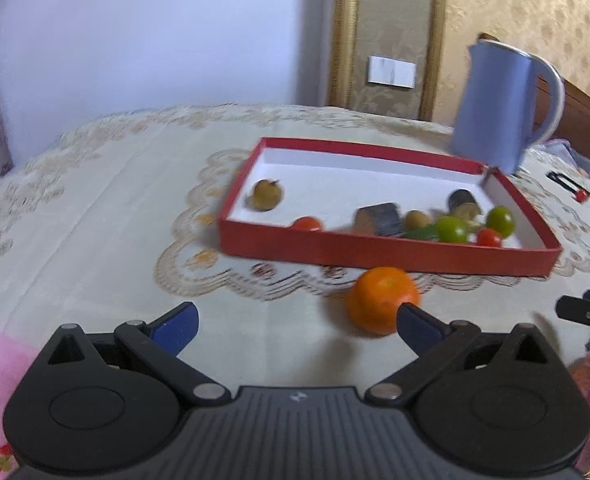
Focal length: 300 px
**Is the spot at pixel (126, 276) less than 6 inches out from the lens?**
No.

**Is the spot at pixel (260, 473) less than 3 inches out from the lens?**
Yes.

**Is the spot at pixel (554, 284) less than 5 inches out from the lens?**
No.

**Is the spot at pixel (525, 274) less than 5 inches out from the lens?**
No.

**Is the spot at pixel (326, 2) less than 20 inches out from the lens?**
No.

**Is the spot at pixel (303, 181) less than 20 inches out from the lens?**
Yes.

